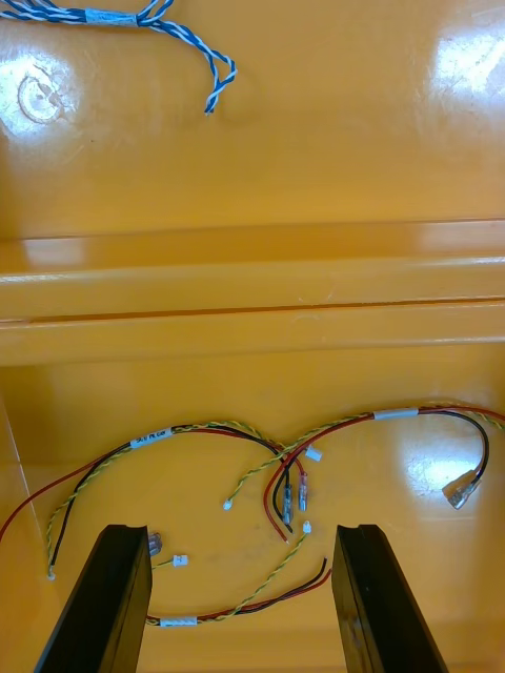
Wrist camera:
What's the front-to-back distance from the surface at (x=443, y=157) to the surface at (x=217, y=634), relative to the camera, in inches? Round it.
4 inches
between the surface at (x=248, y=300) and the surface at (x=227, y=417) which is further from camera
The surface at (x=227, y=417)
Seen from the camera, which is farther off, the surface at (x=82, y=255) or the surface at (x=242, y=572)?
The surface at (x=242, y=572)
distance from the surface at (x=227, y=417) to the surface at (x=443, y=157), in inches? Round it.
6 inches
